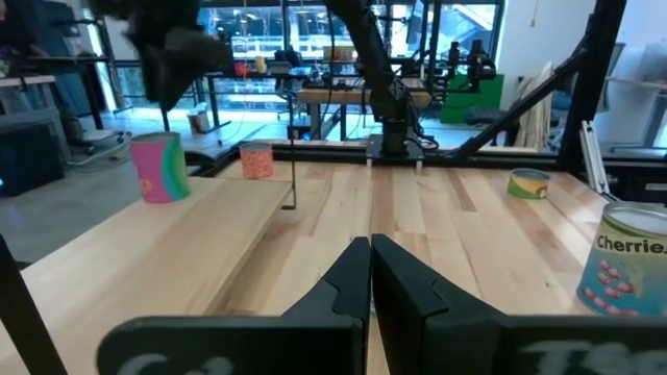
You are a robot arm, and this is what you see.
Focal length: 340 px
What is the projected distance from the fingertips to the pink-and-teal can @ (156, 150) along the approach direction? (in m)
Around 0.319 m

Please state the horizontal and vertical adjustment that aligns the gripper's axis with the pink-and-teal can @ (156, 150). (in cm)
23.9 cm to the left, then 4.1 cm down

